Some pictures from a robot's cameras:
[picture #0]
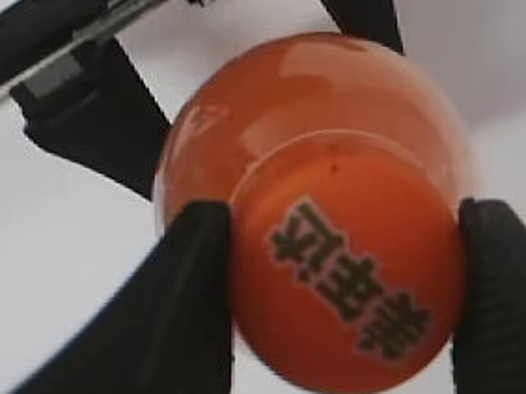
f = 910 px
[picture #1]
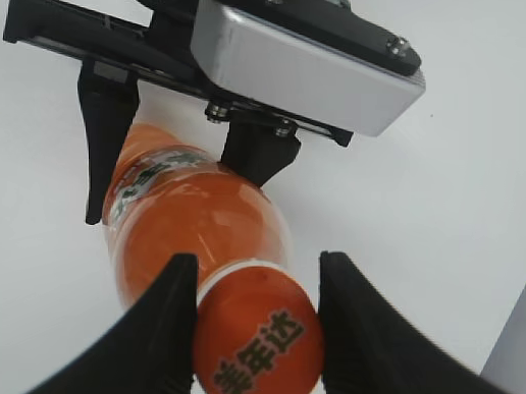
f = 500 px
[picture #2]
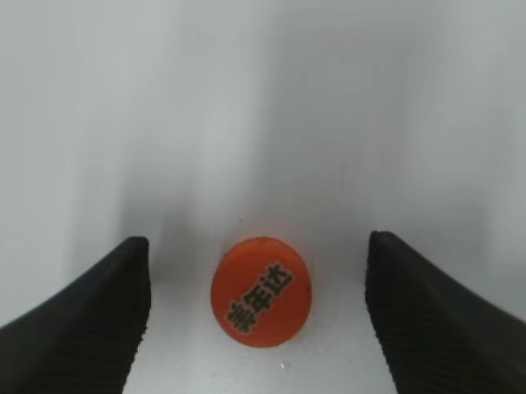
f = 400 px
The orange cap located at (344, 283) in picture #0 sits 0.107 meters from the camera.
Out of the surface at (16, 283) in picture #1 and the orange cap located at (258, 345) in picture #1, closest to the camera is the orange cap located at (258, 345) in picture #1.
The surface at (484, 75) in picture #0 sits 0.329 meters from the camera.
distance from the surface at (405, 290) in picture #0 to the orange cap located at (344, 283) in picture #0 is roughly 0.007 meters
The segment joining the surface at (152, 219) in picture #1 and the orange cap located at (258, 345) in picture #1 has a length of 0.066 meters.
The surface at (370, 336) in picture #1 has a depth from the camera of 0.083 meters.
